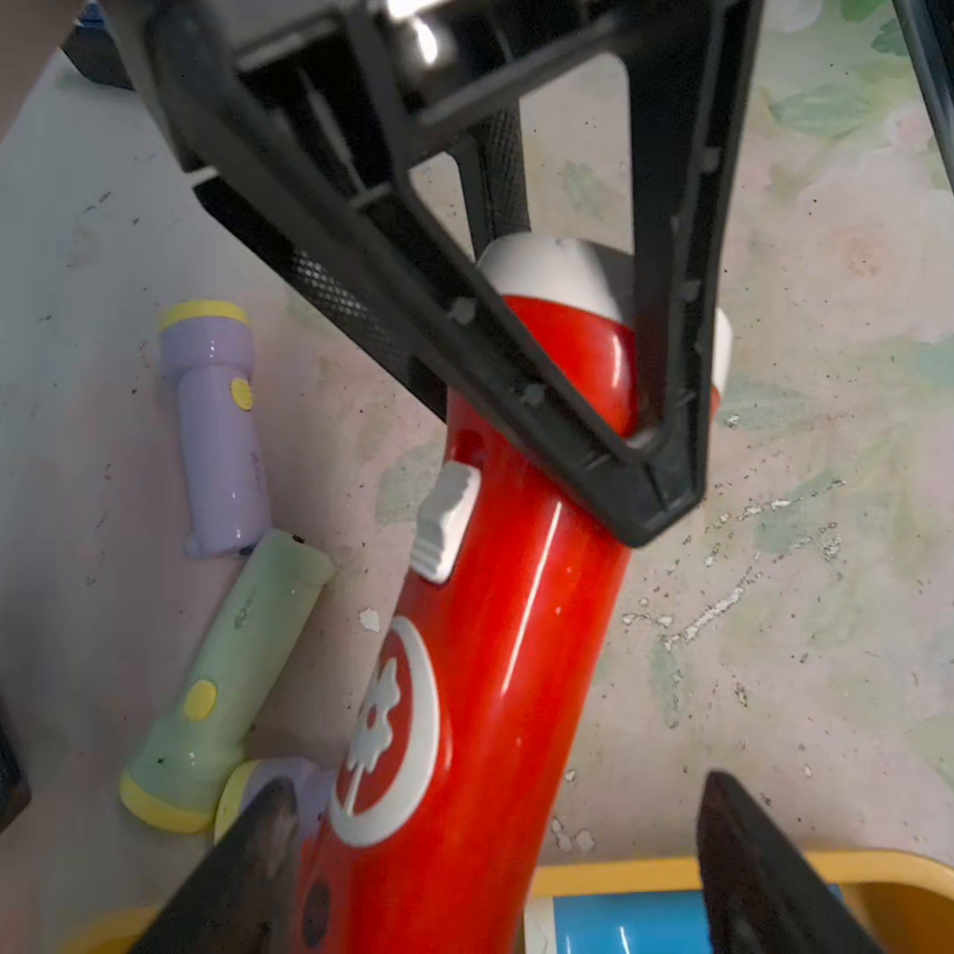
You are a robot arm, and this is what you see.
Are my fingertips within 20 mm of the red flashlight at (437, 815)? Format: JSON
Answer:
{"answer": true}
